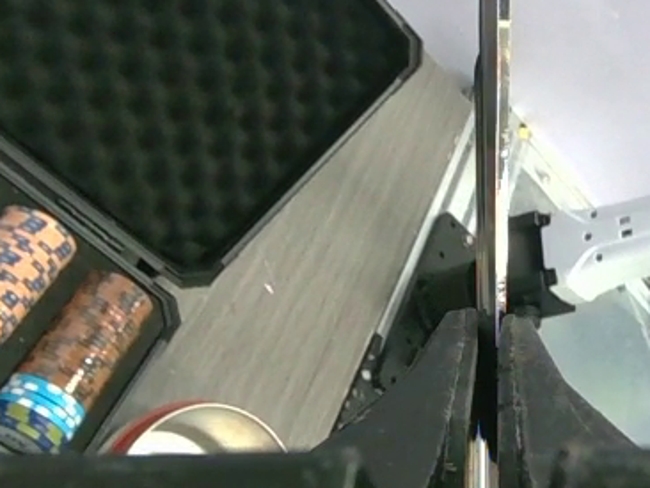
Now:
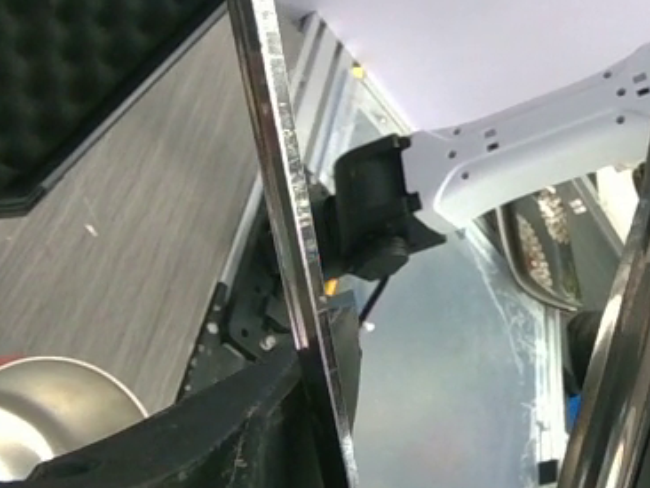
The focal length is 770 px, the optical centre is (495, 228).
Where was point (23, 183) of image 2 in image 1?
[209, 259]
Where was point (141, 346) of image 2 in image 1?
[302, 389]
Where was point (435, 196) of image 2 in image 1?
[570, 273]
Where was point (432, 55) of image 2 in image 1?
[594, 117]
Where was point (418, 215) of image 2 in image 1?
[553, 289]
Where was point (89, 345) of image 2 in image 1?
[260, 386]
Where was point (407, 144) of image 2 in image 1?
[547, 222]
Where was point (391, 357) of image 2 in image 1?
hidden
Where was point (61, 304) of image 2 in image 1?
[240, 351]
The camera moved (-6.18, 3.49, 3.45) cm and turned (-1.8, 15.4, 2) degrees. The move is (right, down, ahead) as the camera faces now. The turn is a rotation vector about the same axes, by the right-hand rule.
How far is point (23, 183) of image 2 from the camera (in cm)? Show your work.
In image 1: (209, 259)
Lens distortion: small
Without the rotation = (209, 259) rotated by (1.8, -15.4, -2) degrees = (-58, 253)
Shift in x = -58 - 23 = -81 px
Pixels from centre = -58 - 495 = -553 px
Depth = (focal length * move right - pixels from centre * move ahead) / shift = (770 * (-6.18) - (-553) * 3.45) / (-81) = (-4758.6 - (-1907.85)) / (-81) = -2850.75 / (-81) = 35.2 cm
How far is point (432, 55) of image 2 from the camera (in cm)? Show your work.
In image 1: (594, 117)
Lens distortion: small
Without the rotation = (594, 117) rotated by (1.8, -15.4, -2) degrees = (381, 92)
Shift in x = 381 - 432 = -51 px
Pixels from centre = 381 - 495 = -114 px
Depth = (focal length * move right - pixels from centre * move ahead) / shift = (770 * (-6.18) - (-114) * 3.45) / (-51) = (-4758.6 - (-393.3)) / (-51) = -4365.3 / (-51) = 85.6 cm
